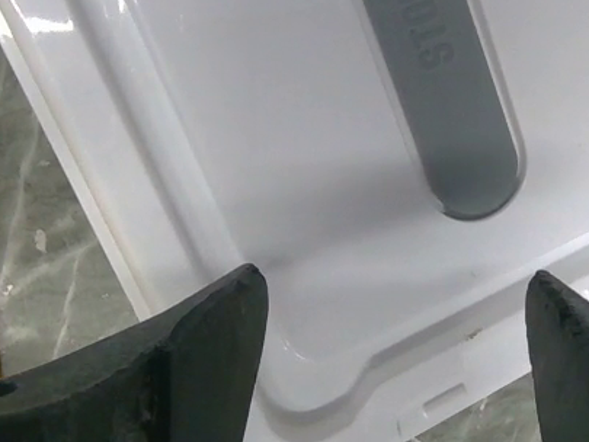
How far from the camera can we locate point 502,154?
0.716ft

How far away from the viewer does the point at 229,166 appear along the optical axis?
0.212 metres

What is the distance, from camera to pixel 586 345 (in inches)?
3.52

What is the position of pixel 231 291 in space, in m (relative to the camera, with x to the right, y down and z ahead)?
(-0.012, 0.014, 0.129)

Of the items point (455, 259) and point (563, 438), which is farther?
point (455, 259)

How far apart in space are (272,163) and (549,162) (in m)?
0.100

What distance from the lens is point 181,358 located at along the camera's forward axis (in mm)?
102

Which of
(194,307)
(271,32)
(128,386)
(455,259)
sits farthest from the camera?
(455,259)

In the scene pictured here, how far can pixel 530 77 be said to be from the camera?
0.214 metres

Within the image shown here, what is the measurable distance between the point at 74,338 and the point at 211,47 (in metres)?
0.110

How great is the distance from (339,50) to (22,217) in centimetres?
11.4

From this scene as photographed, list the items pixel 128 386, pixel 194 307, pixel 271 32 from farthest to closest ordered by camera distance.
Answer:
pixel 271 32 > pixel 194 307 > pixel 128 386

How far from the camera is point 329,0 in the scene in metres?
0.204

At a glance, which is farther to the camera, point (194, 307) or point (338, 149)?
point (338, 149)

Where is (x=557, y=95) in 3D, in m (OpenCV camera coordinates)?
(0.096, -0.046, 0.215)

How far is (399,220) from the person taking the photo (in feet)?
0.742

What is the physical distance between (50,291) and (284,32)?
115 mm

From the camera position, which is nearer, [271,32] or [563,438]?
[563,438]

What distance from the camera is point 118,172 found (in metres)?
0.193

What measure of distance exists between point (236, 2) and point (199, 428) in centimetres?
13.5

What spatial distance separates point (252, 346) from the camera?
0.142m

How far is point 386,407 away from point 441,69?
0.118 m

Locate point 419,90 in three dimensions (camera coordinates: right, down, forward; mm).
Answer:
(44, -46, 217)
